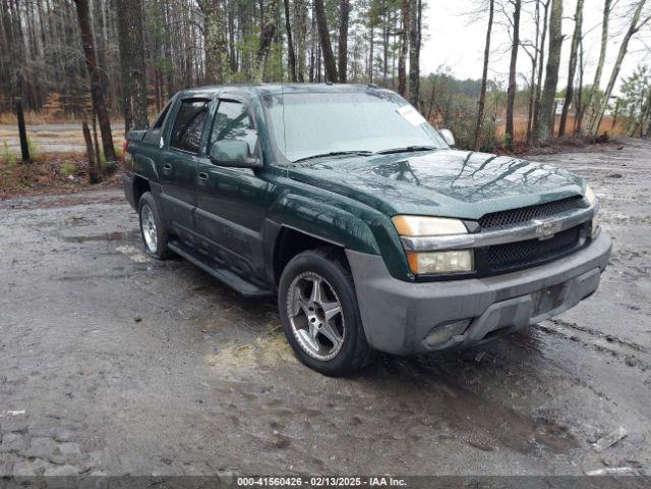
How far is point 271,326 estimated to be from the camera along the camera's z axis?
428cm

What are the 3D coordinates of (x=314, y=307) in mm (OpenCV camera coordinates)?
(-70, 409, 3492)

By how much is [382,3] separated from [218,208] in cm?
2762

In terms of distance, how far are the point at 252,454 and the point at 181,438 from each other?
414 millimetres

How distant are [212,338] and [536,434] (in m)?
2.36

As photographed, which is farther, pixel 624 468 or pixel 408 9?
pixel 408 9

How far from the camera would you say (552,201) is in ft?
10.5

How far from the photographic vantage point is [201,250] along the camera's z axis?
498 cm

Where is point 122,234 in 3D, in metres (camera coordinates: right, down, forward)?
(-2.79, -0.13, 7.33)

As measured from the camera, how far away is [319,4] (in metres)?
16.4

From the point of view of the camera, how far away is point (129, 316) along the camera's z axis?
14.8 ft

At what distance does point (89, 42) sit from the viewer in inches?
457

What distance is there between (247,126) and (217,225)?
2.79ft

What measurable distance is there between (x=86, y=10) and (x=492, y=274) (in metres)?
11.7

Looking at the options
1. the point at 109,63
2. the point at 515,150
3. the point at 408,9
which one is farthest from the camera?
the point at 109,63

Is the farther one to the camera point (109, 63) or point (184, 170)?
point (109, 63)

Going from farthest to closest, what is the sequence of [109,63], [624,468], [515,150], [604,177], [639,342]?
[109,63] → [515,150] → [604,177] → [639,342] → [624,468]

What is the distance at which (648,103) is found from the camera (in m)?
30.3

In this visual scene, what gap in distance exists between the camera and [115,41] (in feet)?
105

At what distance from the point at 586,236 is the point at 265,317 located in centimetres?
251

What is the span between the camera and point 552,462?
264cm

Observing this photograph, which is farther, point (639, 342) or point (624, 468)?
point (639, 342)

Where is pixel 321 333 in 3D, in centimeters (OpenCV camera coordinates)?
(-2, 59, 351)
